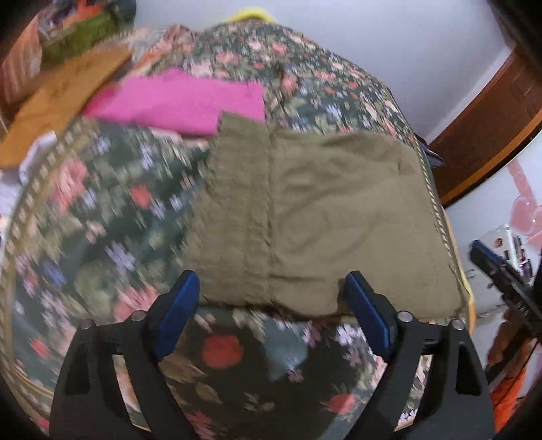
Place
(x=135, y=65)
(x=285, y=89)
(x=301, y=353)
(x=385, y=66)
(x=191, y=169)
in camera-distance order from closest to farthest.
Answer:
(x=301, y=353) → (x=191, y=169) → (x=285, y=89) → (x=135, y=65) → (x=385, y=66)

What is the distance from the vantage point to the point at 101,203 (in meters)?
0.143

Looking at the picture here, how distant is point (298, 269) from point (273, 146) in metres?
0.121

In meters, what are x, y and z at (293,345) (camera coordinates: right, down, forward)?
(0.014, 0.082, 0.115)

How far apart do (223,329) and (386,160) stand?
1.033 feet

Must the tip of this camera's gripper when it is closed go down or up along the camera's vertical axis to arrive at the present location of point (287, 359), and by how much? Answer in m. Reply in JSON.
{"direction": "down", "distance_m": 0.055}

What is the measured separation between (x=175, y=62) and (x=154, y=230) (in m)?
0.465

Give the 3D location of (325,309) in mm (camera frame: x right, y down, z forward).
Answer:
(32, 55, 114)

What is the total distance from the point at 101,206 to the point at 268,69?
0.454 meters

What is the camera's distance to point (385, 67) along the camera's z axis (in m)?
1.174

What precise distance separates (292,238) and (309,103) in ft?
0.947

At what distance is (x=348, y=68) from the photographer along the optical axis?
502 millimetres

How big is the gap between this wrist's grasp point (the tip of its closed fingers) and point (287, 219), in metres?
0.038

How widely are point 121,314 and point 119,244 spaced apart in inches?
2.44

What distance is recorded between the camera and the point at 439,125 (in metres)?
1.602

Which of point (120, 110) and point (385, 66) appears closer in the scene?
point (120, 110)

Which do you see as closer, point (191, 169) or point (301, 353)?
point (301, 353)

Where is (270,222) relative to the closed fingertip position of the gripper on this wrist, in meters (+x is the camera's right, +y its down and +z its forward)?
(-0.001, -0.032, 0.010)

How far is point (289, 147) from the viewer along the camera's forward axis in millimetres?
195

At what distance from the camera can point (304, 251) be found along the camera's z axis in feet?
0.429

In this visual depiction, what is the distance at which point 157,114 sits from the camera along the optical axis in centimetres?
22.6

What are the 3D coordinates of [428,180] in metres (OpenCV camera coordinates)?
(0.385, -0.093, 0.402)

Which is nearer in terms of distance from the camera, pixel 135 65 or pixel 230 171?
pixel 230 171

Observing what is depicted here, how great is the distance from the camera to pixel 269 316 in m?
0.127

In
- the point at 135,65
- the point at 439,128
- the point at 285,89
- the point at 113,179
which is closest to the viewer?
the point at 113,179

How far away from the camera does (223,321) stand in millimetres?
128

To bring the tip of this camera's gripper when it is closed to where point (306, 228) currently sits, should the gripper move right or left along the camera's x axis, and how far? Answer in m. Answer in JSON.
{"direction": "right", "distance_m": 0.024}
